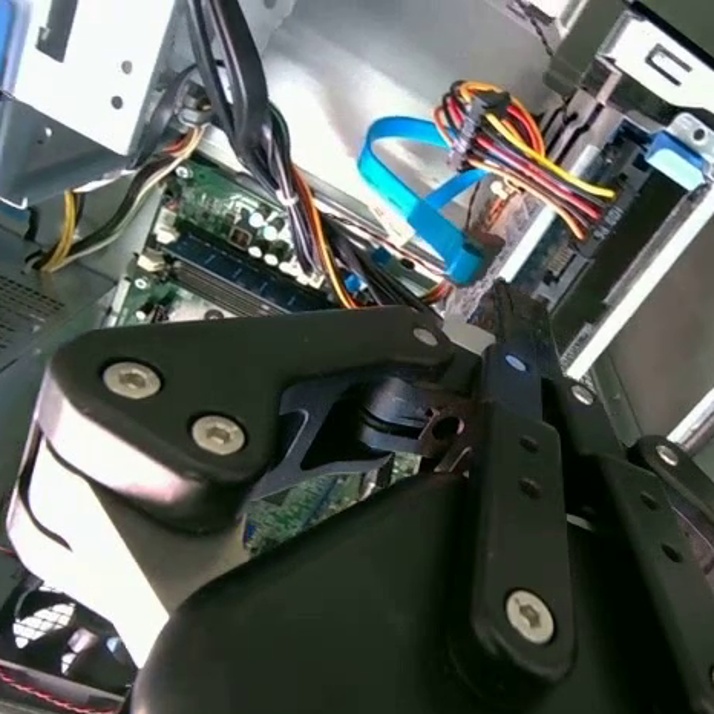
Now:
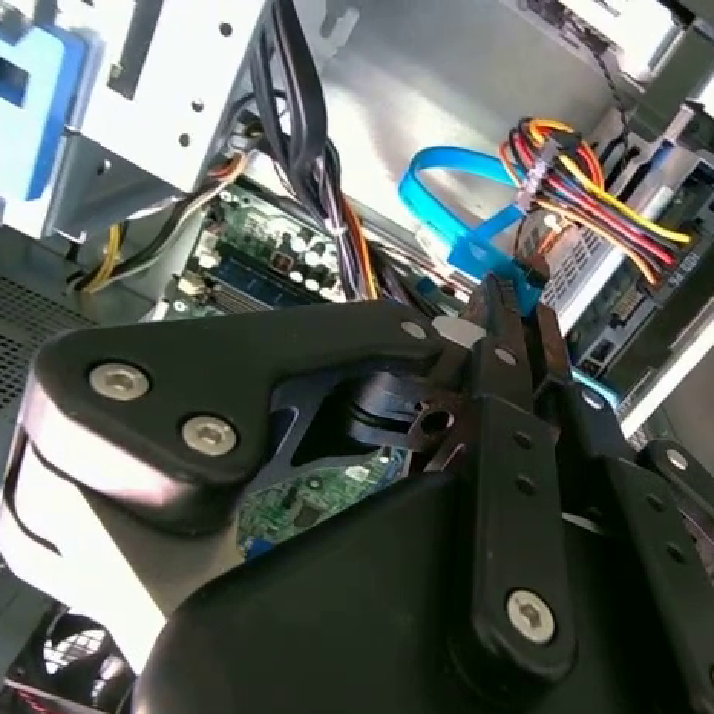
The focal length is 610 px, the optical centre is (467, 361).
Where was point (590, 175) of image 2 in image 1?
[529, 139]
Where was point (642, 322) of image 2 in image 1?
[575, 277]
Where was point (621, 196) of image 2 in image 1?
[557, 159]
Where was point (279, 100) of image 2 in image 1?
[220, 68]
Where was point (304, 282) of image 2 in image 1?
[263, 257]
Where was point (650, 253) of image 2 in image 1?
[578, 209]
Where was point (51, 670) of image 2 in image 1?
[21, 644]
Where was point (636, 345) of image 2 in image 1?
[571, 300]
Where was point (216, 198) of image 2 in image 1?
[172, 174]
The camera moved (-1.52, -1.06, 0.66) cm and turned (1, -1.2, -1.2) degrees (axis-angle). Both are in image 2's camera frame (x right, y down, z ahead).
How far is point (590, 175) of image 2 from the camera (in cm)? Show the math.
Same point in image 1: (529, 139)
Lens distortion: small
Without the rotation = (529, 139) rotated by (-1, 1.2, 1.2) degrees = (546, 152)
Disparity in x = 546 - 590 = -44 px
Pixels from centre = 546 - 467 = 79 px
Depth = (focal length · move right - pixels from centre · move ahead) / disparity = (610 · (-1.52) - 79 · 0.66) / (-44) = (-927.2 - 52.14) / (-44) = -979.34 / (-44) = 22.3 cm
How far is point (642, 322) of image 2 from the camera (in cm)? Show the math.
Same point in image 1: (575, 277)
Lens distortion: small
Without the rotation = (575, 277) rotated by (-1, 1.2, 1.2) degrees = (590, 290)
Disparity in x = 590 - 642 = -52 px
Pixels from centre = 590 - 467 = 123 px
Depth = (focal length · move right - pixels from centre · move ahead) / disparity = (610 · (-1.52) - 123 · 0.66) / (-52) = (-927.2 - 81.18) / (-52) = -1008.38 / (-52) = 19.4 cm
